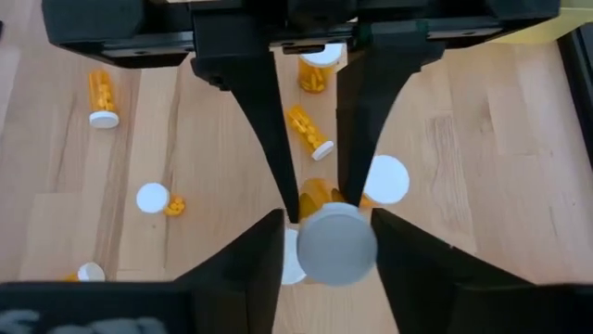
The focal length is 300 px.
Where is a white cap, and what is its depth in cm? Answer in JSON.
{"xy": [336, 250], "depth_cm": 9.5}
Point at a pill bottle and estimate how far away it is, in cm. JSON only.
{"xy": [316, 63], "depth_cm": 29.7}
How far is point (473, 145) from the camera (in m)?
0.35
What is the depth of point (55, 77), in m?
0.34
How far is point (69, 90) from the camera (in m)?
0.34
